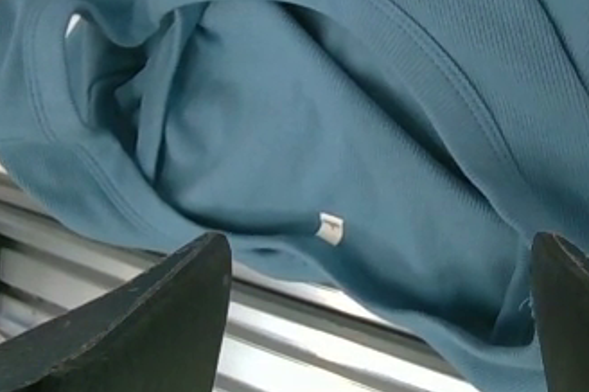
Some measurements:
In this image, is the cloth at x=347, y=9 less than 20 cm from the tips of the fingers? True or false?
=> True
